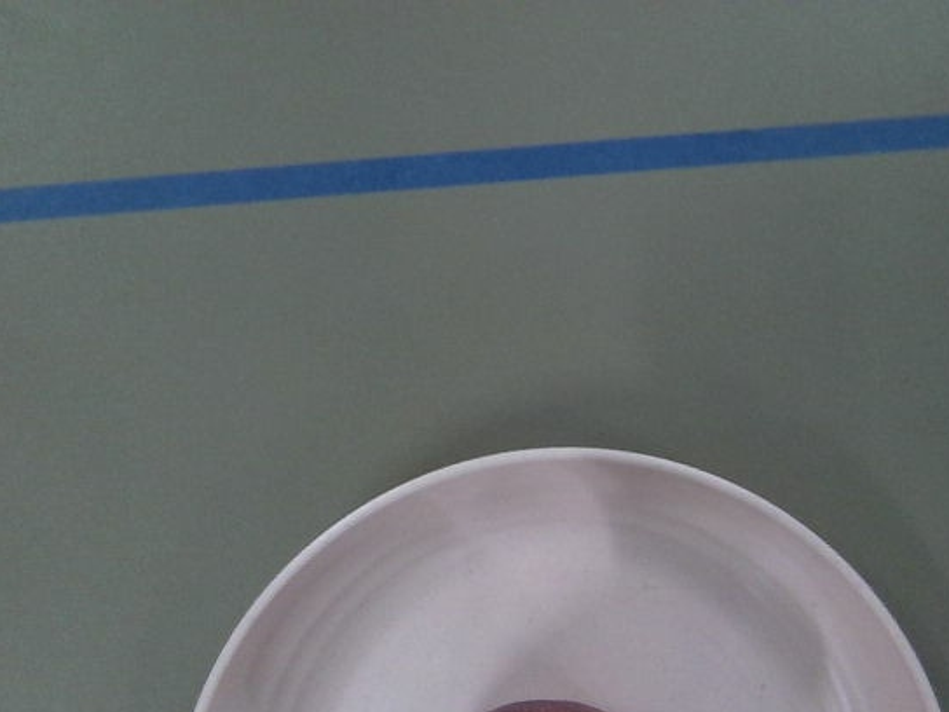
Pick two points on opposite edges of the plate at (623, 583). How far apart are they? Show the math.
Actual span ≈ 17.7 cm
Opposite edges: (227, 643), (908, 643)
Span in the image = 908 - 227 = 681 px
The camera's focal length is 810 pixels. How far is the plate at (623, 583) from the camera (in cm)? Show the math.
Distance from the camera = focal length * actual span / span in the image = 810 * 17.7 / 681 = 21.1 cm
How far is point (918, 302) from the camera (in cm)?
23.6
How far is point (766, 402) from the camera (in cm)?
23.5
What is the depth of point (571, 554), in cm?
22.8
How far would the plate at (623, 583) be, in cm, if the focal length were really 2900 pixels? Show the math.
Distance from the camera = focal length * actual span / span in the image = 2900 * 17.7 / 681 = 75.4 cm
